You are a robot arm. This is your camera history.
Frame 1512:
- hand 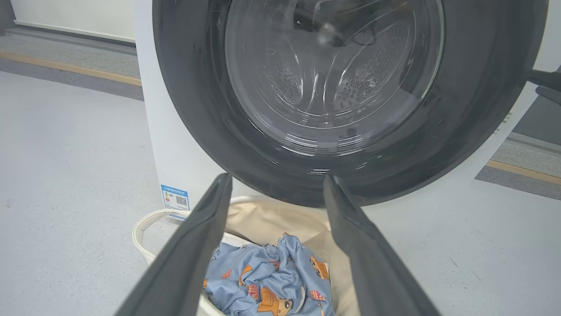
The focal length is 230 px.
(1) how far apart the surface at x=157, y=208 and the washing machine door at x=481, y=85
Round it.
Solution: approximately 78 cm
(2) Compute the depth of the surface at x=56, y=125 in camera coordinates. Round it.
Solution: approximately 96 cm
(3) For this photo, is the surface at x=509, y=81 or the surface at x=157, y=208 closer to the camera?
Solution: the surface at x=509, y=81
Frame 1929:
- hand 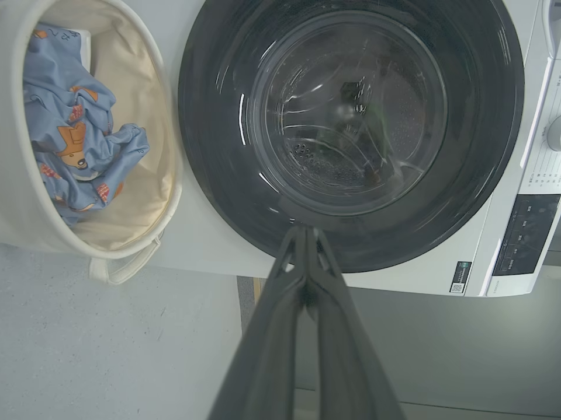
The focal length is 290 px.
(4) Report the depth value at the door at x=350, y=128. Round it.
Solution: approximately 48 cm
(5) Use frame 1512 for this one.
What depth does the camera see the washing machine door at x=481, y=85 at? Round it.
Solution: approximately 29 cm
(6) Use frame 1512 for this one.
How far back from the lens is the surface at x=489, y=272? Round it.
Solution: approximately 67 cm
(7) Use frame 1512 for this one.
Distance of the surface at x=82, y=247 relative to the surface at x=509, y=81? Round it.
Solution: approximately 89 cm
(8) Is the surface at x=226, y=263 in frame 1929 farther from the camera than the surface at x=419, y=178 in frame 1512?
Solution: yep
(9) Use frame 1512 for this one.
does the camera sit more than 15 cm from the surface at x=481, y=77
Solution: yep
